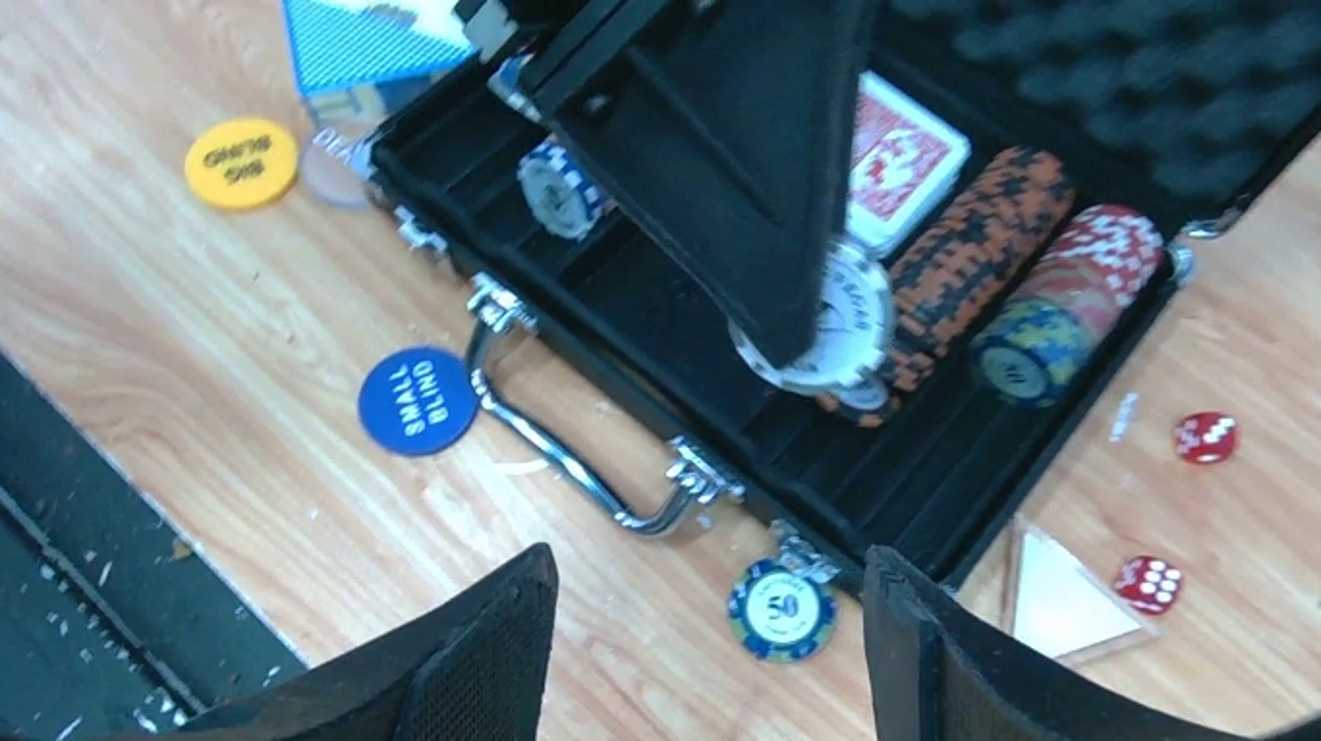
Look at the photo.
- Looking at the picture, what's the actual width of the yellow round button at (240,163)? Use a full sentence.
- The breadth of the yellow round button at (240,163) is about 51mm.
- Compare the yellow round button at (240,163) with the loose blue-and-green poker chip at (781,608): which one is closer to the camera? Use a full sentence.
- In the depth comparison of the yellow round button at (240,163) and the loose blue-and-green poker chip at (781,608), the closer one is the loose blue-and-green poker chip.
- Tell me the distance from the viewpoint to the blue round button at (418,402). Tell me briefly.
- The depth of the blue round button at (418,402) is 334mm.
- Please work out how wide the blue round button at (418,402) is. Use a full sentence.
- To fit around the blue round button at (418,402), the fingers should spread 44mm.
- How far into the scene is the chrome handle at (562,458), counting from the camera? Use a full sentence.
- From where the picture was taken, the chrome handle at (562,458) is about 325mm away.
